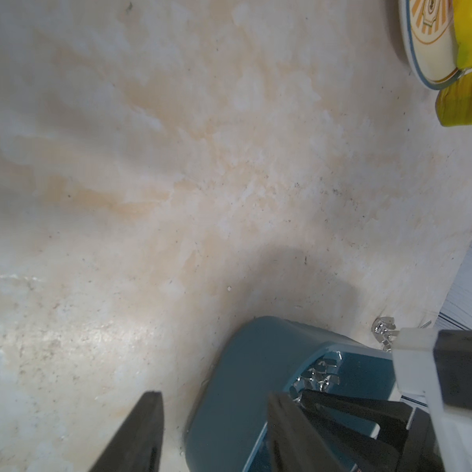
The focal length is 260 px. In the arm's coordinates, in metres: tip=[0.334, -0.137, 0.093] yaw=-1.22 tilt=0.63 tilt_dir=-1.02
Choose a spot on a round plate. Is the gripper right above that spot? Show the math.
Round plate: at (428, 30)
Going straight down, the gripper lands at: (127, 298)
Error right in the picture ≈ 0.283 m
Error up in the picture ≈ 0.166 m
Picture right, in the arm's axes = (cos(yaw), sin(yaw)) = (cos(-1.22), sin(-1.22)) = (0.344, -0.939)
Picture up, in the arm's axes = (-sin(yaw), cos(yaw)) = (0.939, 0.344)
Move = error right * picture right + error up * picture up = 0.283 * (0.344, -0.939) + 0.166 * (0.939, 0.344) = (0.253, -0.209) m
Goal = tip + move = (0.334, -0.137) + (0.253, -0.209) = (0.587, -0.346) m
Distance to move = sqrt(0.253^2 + (-0.209)^2) = 0.328 m
Lined up (within 0.02 m)? 0.328 >= 0.02, so no
